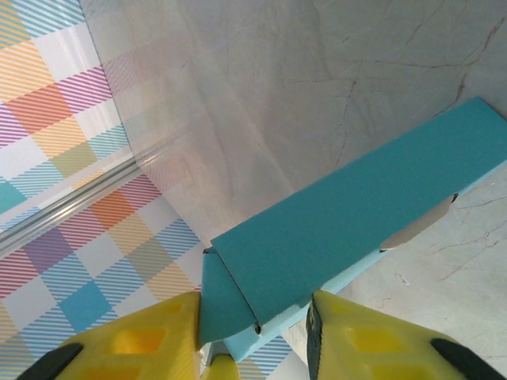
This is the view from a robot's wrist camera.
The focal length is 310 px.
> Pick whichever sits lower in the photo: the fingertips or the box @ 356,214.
the fingertips
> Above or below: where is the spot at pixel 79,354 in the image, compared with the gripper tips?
below
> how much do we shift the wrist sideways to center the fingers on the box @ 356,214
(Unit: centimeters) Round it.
3 to the right
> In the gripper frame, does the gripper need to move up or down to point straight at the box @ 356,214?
up
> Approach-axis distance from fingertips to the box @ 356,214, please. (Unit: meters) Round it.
0.02
